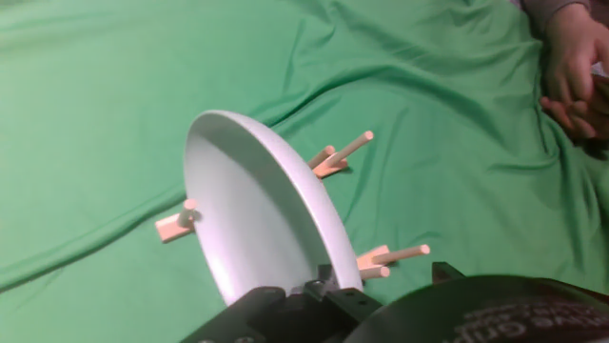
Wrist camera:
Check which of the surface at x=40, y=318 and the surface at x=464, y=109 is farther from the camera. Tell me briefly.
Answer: the surface at x=464, y=109
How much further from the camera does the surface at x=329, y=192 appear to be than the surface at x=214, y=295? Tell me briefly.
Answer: Something like 7.0 cm.
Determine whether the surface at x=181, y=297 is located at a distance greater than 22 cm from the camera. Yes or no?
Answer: Yes.
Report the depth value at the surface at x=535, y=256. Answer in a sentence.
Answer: It's about 55.6 cm away.
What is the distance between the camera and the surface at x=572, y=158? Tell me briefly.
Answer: Maybe 60.7 cm.
